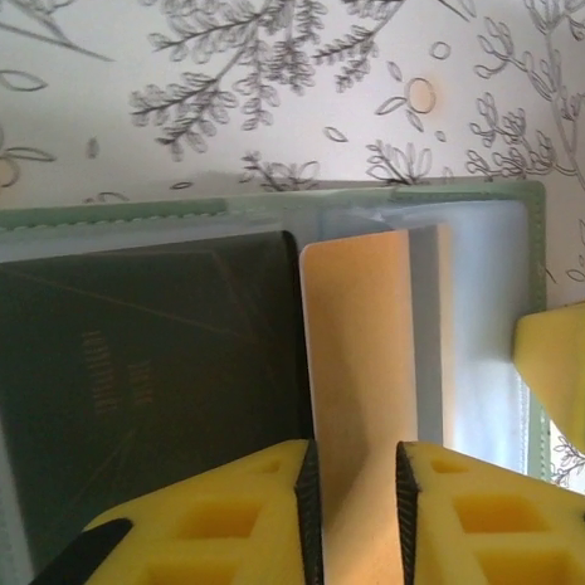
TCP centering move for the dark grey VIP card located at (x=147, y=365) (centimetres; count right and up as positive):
[-3.7, +2.1]
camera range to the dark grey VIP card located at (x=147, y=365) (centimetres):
8.6
